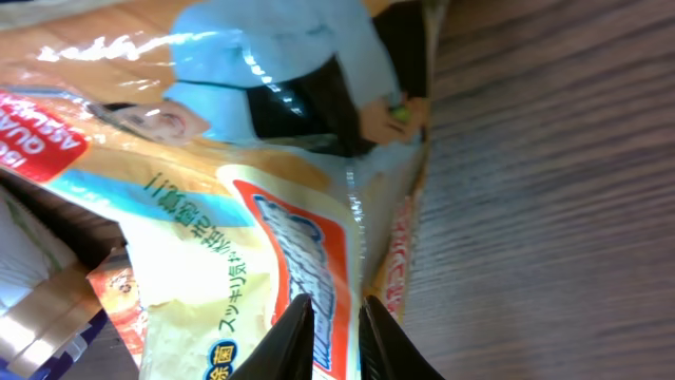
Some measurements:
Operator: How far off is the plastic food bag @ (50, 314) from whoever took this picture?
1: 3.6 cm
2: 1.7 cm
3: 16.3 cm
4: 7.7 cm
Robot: 3
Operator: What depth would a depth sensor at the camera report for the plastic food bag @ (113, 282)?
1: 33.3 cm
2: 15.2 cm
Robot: 2
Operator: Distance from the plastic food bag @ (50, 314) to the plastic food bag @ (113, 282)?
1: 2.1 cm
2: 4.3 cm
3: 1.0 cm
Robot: 2
